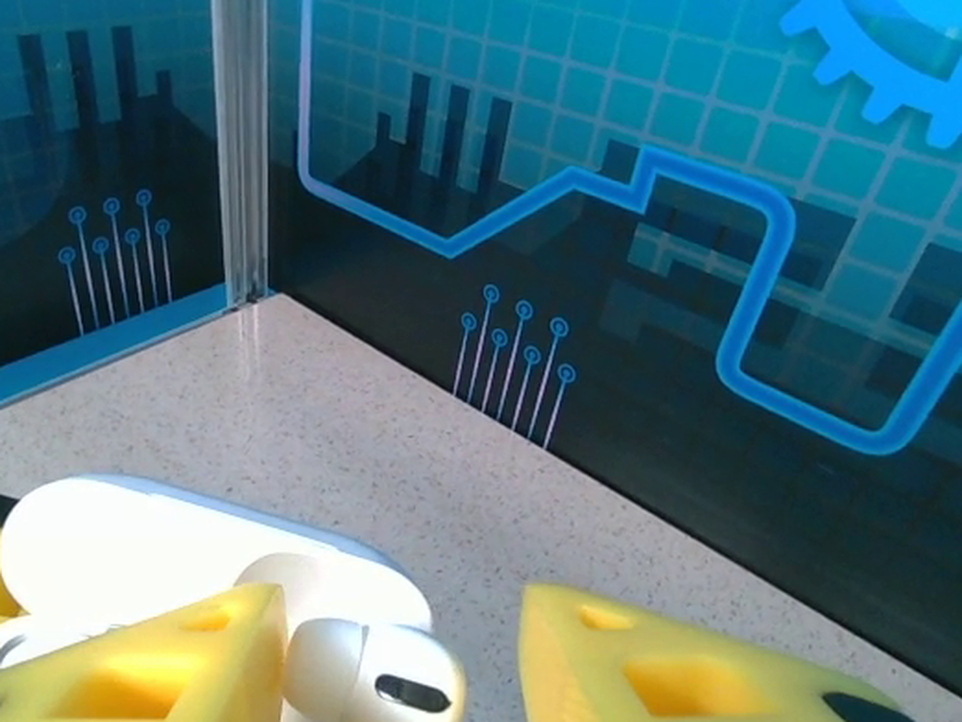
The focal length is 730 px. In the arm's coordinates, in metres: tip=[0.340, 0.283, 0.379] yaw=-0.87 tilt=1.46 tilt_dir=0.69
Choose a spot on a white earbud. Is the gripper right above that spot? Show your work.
White earbud: at (383, 684)
Spot straight below the gripper: (400, 637)
Offset right in the picture ≈ -0.002 m
Offset up in the picture ≈ -0.006 m
Picture right, in the arm's axes = (cos(yaw), sin(yaw)) = (cos(-0.87), sin(-0.87)) = (0.645, -0.764)
Picture up, in the arm's axes = (-sin(yaw), cos(yaw)) = (0.764, 0.645)
Move = offset right * picture right + offset up * picture up = -0.002 * (0.645, -0.764) + (-0.006) * (0.764, 0.645) = (-0.006, -0.002) m
Target = tip + move = (0.340, 0.283) + (-0.006, -0.002) = (0.334, 0.281) m
Distance to move = sqrt((-0.006)^2 + (-0.002)^2) = 0.006 m
Lined up (within 0.02 m)? 0.006 < 0.02, so yes
